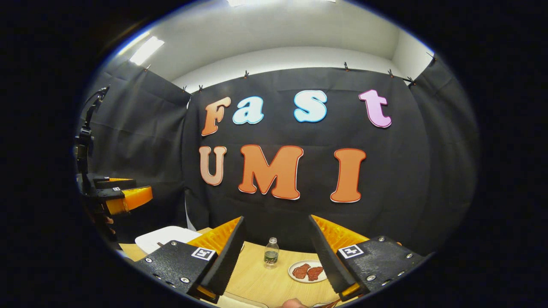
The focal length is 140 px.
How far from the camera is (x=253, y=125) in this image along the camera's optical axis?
0.77m

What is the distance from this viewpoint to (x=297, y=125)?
2.249 ft

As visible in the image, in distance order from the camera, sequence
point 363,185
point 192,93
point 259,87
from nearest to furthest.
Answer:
point 363,185
point 259,87
point 192,93

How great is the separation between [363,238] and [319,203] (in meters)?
0.59

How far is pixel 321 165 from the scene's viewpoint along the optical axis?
63.3 cm

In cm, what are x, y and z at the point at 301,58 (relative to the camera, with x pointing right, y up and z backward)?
(21.3, 90.8, -83.4)

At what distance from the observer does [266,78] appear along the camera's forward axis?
0.79 metres

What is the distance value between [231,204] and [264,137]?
0.51 metres

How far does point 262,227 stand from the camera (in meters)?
0.69

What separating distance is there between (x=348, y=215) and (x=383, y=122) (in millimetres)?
588

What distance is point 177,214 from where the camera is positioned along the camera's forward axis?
86.5cm

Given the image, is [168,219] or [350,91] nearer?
[350,91]

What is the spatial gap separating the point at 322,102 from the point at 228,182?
75.3 cm

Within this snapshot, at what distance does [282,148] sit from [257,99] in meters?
0.39

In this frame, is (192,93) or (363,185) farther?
(192,93)

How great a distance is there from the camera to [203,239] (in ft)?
0.27

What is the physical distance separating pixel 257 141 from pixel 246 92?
40.9cm

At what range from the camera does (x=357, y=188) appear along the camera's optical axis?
565 millimetres

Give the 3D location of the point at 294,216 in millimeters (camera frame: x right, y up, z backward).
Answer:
(98, -354, -646)

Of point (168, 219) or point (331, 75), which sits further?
point (168, 219)

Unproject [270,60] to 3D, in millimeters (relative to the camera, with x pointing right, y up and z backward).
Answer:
(-44, 937, -910)

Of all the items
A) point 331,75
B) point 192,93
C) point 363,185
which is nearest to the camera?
point 363,185

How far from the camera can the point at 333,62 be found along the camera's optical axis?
74.5 cm
